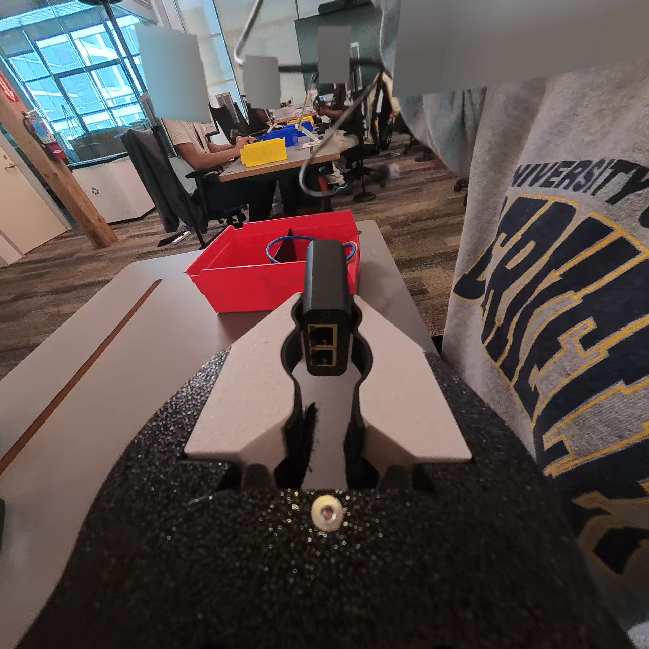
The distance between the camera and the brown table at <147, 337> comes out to 52 cm.
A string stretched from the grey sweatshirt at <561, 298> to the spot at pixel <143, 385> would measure 52 cm.
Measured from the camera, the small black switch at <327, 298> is 11 cm away.
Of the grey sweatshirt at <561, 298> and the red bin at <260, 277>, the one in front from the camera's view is the grey sweatshirt.
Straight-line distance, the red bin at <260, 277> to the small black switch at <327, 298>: 37 cm.
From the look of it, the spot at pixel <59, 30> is 383 cm from the camera.
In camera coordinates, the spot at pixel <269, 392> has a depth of 8 cm.
